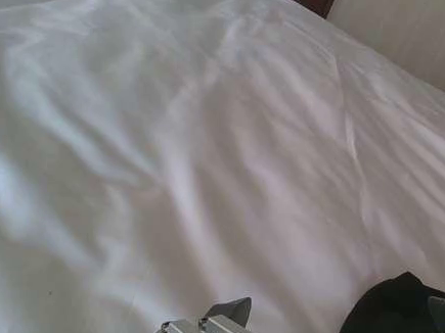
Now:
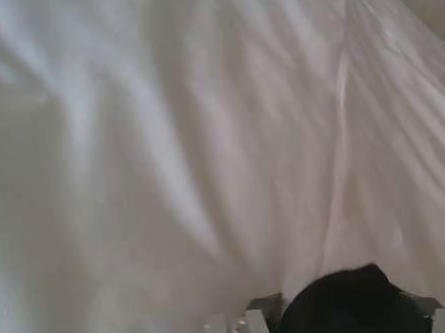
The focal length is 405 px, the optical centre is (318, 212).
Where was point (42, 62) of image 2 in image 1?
[150, 166]
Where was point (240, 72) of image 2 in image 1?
[275, 146]
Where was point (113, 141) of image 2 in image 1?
[210, 214]
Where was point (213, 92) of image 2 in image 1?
[261, 166]
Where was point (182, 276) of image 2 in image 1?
[280, 301]
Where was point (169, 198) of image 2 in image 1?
[256, 249]
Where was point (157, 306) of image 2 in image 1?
[271, 322]
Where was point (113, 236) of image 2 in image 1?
[231, 279]
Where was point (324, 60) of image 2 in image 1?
[333, 123]
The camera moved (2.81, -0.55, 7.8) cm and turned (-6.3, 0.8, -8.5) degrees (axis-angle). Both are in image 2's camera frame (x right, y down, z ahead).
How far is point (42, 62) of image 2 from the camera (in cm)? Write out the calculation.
Match in image 1: (150, 166)
Lens distortion: small
Corrected for the turn = (150, 166) rotated by (6.3, -0.8, 8.5) degrees = (152, 94)
Parallax in x = 152 - 42 = 110 px
Pixels from centre = 152 - 318 = -166 px
Depth = (focal length * move right - pixels from centre * move ahead) / parallax = (405 * 2.81 - (-166) * 7.8) / 110 = (1138.05 - (-1294.8)) / 110 = 2432.85 / 110 = 22.1 cm
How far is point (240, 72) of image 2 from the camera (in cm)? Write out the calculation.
Match in image 1: (275, 146)
Lens distortion: small
Corrected for the turn = (275, 146) rotated by (6.3, -0.8, 8.5) degrees = (282, 93)
Parallax in x = 282 - 240 = 42 px
Pixels from centre = 282 - 318 = -36 px
Depth = (focal length * move right - pixels from centre * move ahead) / parallax = (405 * 2.81 - (-36) * 7.8) / 42 = (1138.05 - (-280.8)) / 42 = 1418.85 / 42 = 33.8 cm
